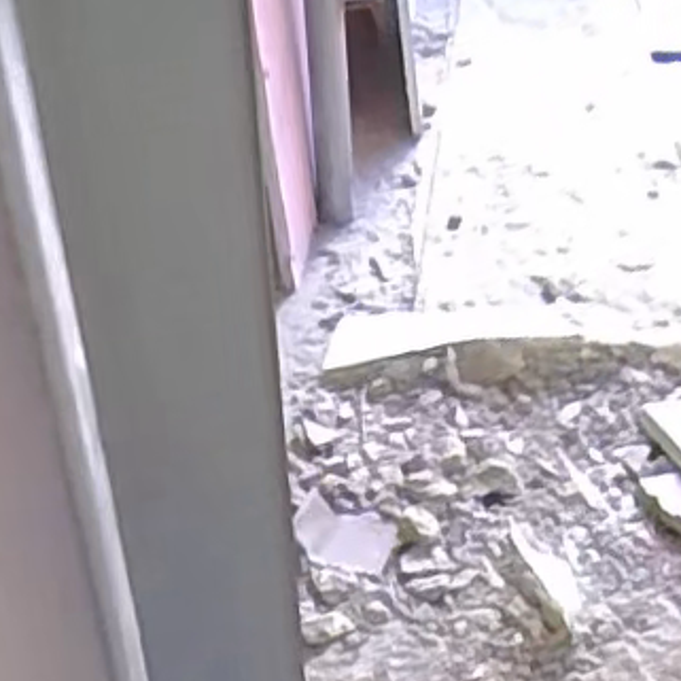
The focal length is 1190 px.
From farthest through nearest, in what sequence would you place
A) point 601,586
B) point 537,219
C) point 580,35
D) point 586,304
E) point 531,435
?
point 580,35, point 537,219, point 586,304, point 531,435, point 601,586

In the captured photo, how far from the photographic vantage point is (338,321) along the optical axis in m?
1.162

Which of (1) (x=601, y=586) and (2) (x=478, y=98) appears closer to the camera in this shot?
(1) (x=601, y=586)

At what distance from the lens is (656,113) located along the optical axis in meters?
1.557

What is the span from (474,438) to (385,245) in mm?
367

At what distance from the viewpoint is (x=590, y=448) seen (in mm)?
967

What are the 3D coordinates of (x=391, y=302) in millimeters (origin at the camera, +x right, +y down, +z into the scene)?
(51, -38, 1196)

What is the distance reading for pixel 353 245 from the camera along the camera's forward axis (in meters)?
1.291

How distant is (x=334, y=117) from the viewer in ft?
4.462

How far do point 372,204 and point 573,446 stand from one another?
1.613 ft

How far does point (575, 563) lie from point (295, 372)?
0.343 metres

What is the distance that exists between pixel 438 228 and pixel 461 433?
1.197ft

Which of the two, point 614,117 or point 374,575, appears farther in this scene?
point 614,117

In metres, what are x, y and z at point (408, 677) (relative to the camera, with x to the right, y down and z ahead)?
(0.045, 0.222, 0.784)

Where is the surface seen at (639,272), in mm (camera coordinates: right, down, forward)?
(300, -68, 1184)

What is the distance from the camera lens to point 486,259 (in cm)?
123.7

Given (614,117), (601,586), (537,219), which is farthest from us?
(614,117)

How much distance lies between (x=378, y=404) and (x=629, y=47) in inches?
37.91

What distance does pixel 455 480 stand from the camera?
0.936m

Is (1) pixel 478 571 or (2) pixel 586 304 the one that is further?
(2) pixel 586 304

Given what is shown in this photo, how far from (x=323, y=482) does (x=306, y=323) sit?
0.244 metres

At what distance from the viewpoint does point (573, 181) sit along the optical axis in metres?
1.366

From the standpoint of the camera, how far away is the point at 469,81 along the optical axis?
167.6 centimetres
